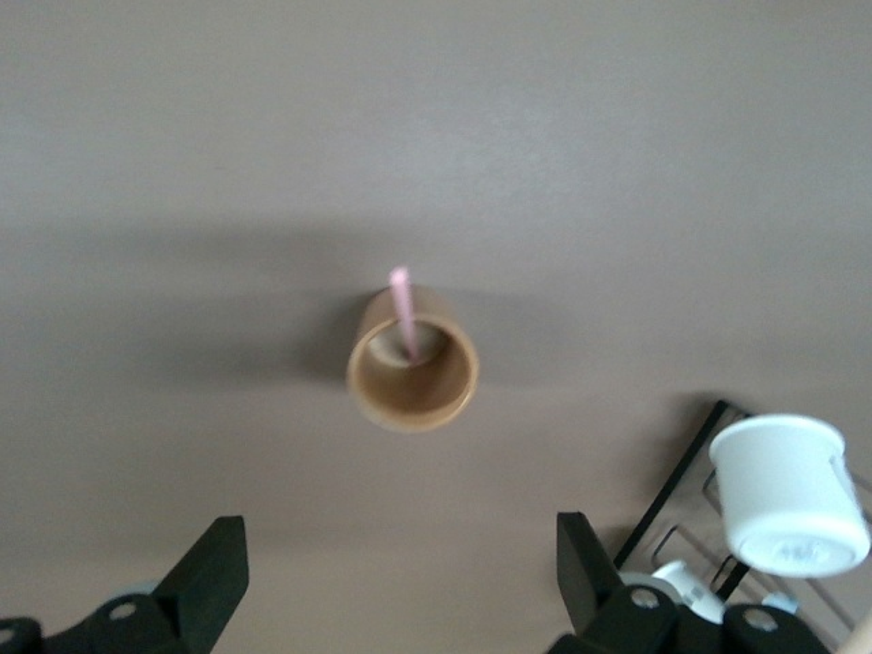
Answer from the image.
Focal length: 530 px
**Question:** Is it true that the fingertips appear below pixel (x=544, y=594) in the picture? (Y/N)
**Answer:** N.

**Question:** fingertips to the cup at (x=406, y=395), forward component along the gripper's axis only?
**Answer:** 23.9cm.

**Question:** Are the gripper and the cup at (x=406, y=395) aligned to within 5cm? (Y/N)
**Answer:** Y.

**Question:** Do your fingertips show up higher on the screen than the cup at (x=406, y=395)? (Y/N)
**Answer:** N.

